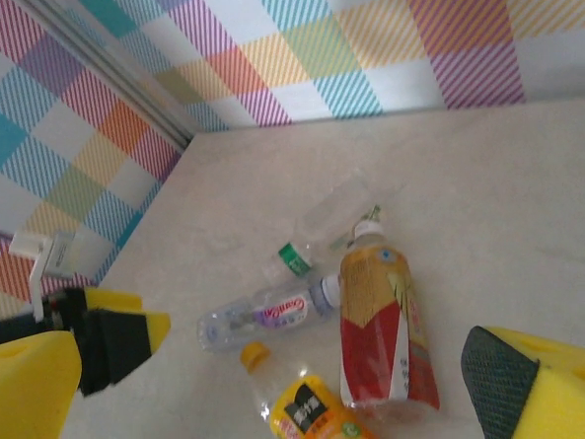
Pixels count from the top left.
Is the orange juice bottle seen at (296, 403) down or up from the white cap seen at (329, 281), going by the image? Answer: Down.
Need to move the gripper away from the orange juice bottle — which way sideways should it go? Answer: Left.
Answer right or left: which side of the white cap seen at (329, 281) is the gripper on in the image? Answer: Left.
